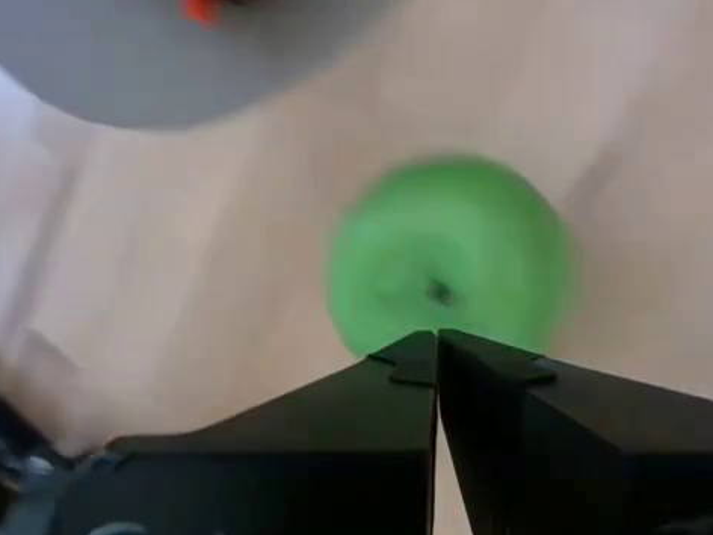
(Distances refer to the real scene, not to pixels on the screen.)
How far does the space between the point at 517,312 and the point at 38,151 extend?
0.282 meters

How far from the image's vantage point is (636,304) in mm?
177

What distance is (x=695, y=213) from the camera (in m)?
0.167

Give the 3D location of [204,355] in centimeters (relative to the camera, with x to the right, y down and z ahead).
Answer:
(-8.0, 4.7, 26.2)

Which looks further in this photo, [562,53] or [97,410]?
[97,410]

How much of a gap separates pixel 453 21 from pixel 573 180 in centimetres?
8.0

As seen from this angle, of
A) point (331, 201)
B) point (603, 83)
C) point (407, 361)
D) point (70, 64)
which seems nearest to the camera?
point (407, 361)

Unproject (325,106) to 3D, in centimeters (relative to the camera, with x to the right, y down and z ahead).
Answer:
(-1.4, -7.2, 22.1)

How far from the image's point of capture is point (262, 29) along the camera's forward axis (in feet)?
0.747

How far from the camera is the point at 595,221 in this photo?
18.0 centimetres

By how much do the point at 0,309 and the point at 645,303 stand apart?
36.7 centimetres

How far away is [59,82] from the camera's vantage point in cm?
28.0

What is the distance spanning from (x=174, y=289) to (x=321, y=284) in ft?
0.286

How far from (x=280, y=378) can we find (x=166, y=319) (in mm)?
74

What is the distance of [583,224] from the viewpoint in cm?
18.2

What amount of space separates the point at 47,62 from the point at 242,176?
142 mm

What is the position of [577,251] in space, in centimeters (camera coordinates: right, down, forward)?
(8.5, -0.6, 18.4)

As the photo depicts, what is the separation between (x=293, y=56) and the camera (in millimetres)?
224

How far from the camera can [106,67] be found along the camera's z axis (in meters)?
0.266

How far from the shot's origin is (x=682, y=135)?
0.167 metres

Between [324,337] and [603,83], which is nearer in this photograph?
[603,83]

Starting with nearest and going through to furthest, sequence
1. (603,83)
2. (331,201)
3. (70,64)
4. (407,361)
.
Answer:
(407,361) < (603,83) < (331,201) < (70,64)
